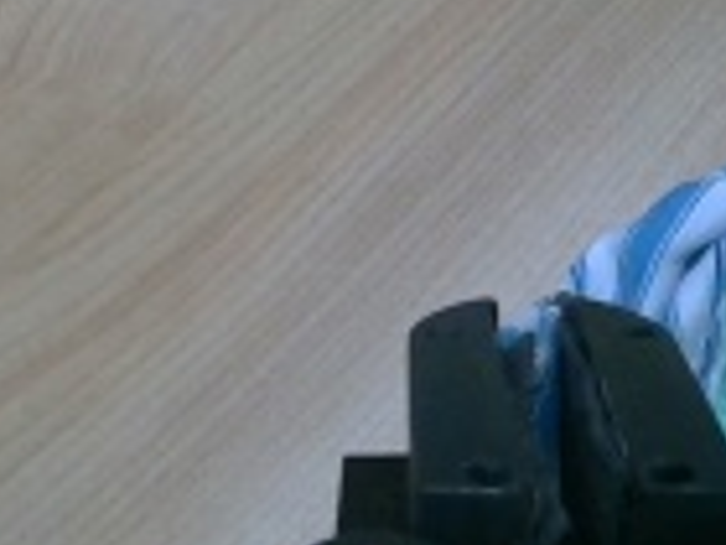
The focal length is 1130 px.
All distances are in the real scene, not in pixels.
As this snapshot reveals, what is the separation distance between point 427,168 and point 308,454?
0.196 ft

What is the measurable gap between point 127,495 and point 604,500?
0.127m

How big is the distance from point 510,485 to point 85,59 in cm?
17.7

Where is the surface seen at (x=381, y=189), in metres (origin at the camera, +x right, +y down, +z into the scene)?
(0.004, -0.015, 0.214)

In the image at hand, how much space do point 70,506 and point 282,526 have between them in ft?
0.119

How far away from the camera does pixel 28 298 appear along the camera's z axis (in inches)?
8.17

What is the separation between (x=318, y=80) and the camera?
0.739 ft

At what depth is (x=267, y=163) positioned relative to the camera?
217 millimetres

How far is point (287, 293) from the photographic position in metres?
0.205

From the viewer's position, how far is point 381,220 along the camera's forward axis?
0.692 ft

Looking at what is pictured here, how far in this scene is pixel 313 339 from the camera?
7.91 inches

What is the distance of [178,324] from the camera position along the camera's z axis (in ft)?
0.669

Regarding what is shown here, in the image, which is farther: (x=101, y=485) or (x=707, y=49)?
(x=707, y=49)

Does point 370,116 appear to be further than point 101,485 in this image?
Yes

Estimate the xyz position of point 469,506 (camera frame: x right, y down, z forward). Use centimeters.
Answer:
(0.7, 1.6, 7.6)

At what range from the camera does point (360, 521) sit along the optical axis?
0.085 m

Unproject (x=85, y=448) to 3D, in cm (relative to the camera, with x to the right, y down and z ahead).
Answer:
(-4.7, 3.0, 19.4)

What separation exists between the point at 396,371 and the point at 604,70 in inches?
2.97

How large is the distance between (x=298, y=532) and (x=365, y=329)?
0.038m

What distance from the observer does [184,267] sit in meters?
0.209
